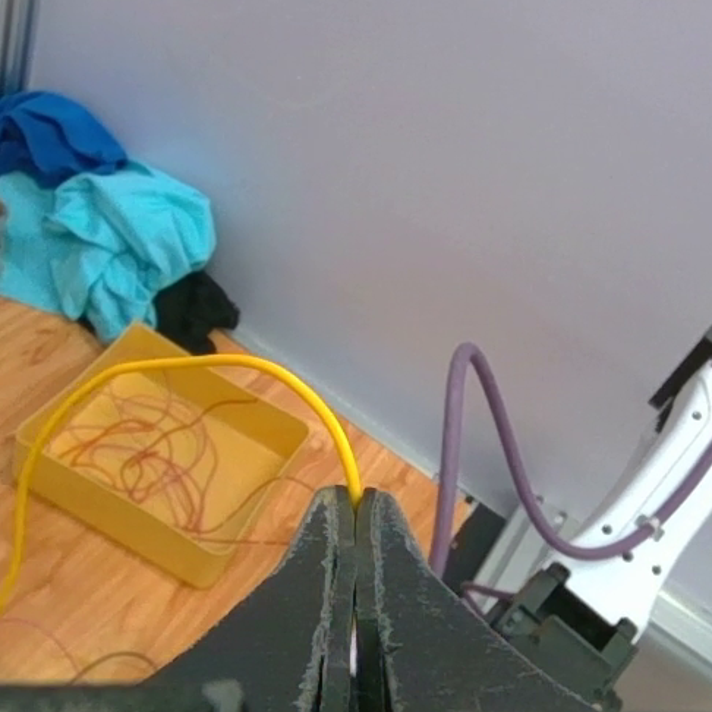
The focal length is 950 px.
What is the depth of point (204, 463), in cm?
89.2
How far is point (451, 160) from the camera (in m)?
0.868
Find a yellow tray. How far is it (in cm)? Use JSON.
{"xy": [169, 482], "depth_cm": 86.4}
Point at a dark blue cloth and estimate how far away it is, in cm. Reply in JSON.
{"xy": [32, 134], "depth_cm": 96.1}
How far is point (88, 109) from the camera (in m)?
1.042
